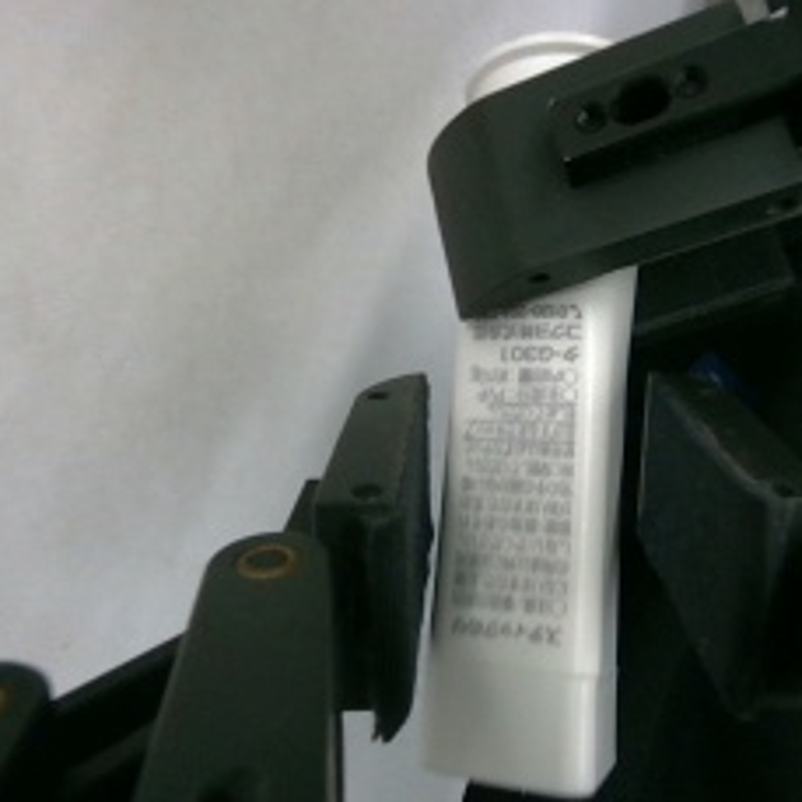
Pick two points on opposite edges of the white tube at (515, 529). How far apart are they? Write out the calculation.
Real size ≈ 2.0 cm
Edge pixels: (443, 527), (614, 534)
Apparent size = √((614 − 443)² + (534 − 527)²) = 171 px
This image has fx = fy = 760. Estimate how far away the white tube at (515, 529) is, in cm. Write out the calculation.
Distance = focal length × real size / apparent size = 760 × 2.0 / 171 = 8.9 cm
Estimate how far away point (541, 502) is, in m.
0.09
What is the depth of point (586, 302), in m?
0.09
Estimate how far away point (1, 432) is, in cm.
12.9
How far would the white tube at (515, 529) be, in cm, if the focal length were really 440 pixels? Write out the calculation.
Distance = focal length × real size / apparent size = 440 × 2.0 / 171 = 5.1 cm
